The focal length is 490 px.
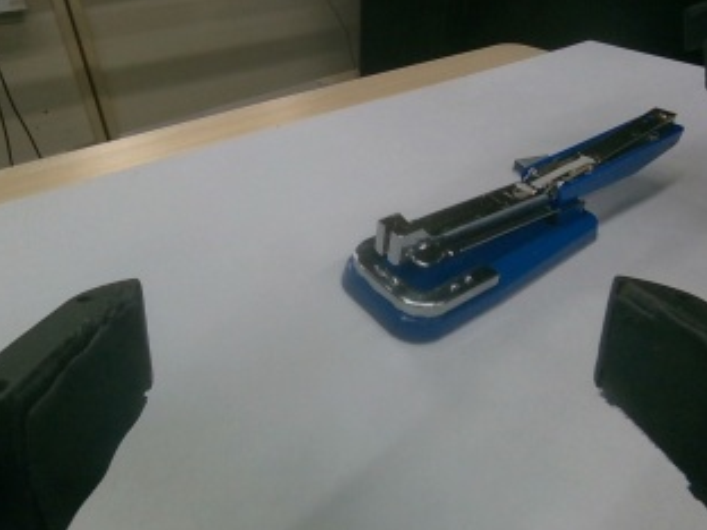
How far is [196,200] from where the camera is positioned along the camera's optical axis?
28.4 centimetres

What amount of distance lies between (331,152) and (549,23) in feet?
2.507

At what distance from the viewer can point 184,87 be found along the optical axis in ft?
4.599

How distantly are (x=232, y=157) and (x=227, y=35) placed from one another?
1265 millimetres

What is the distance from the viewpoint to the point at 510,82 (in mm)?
446

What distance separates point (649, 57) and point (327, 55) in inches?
51.19

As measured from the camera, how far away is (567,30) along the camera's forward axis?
874mm

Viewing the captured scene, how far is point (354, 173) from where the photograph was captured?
31.2 centimetres

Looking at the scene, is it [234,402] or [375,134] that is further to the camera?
[375,134]

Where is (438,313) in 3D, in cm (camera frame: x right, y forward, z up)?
(3.4, 20.2, -2.0)

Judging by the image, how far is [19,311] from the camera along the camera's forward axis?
20.9 centimetres

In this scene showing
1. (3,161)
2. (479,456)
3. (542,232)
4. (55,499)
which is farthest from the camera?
(3,161)

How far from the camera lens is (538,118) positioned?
1.255 ft

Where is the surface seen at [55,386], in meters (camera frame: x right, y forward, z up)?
(-0.040, 0.063, -0.016)

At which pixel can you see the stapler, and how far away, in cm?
(510, 223), 23.2 cm

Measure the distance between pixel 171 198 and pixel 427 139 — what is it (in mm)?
180

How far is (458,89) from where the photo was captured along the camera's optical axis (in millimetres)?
429

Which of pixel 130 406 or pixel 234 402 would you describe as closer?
pixel 130 406
